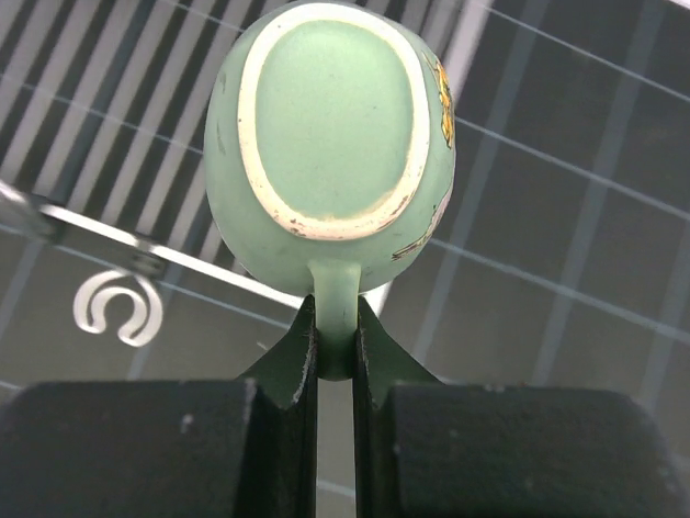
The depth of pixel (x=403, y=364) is 9.2 cm.
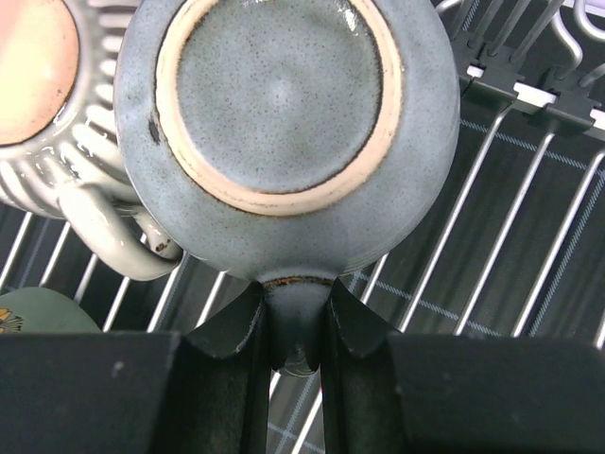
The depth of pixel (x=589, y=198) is 21.1 cm.
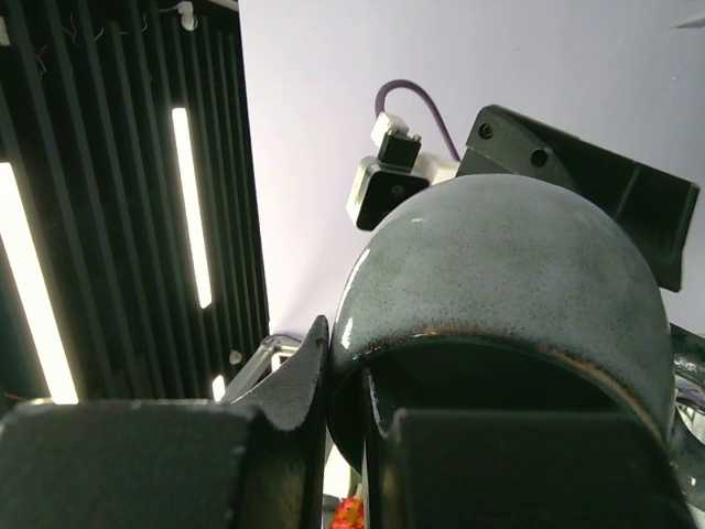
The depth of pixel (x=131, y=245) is 184.5 cm.
